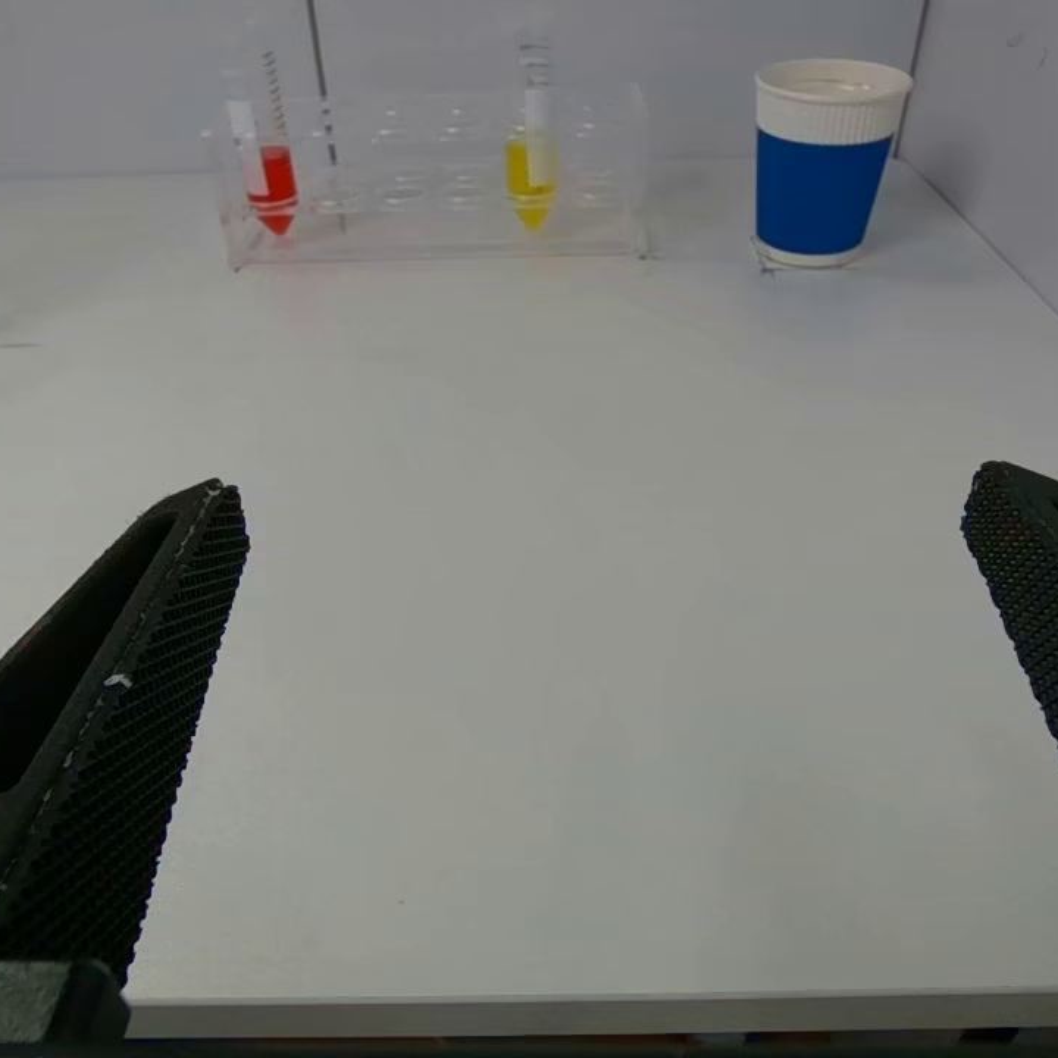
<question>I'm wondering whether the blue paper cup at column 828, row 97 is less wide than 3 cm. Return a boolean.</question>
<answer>False</answer>
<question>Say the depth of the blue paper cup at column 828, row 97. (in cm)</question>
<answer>45.7 cm.</answer>
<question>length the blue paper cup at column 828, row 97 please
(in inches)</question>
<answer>4.3 in.</answer>
